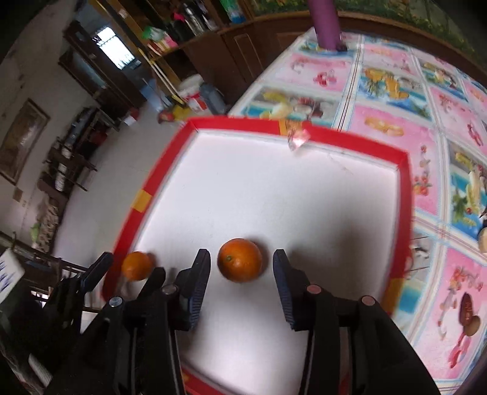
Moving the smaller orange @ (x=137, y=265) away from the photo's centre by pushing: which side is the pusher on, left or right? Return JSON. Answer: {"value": "right"}
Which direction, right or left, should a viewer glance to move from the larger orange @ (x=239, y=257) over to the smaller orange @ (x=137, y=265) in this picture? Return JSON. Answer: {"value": "left"}
